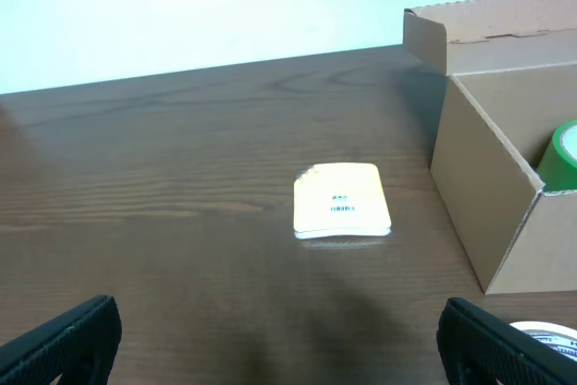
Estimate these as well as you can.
[request] Which way should the gripper move sideways to bump into the green roll seen at (576, 167), right or left, from the camera's view? Format: JSON
[reply] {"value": "right"}
[request] Relative to the gripper in the camera image, which side does the green roll seen at (576, 167) occupy, left or right? Format: JSON
[reply] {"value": "right"}
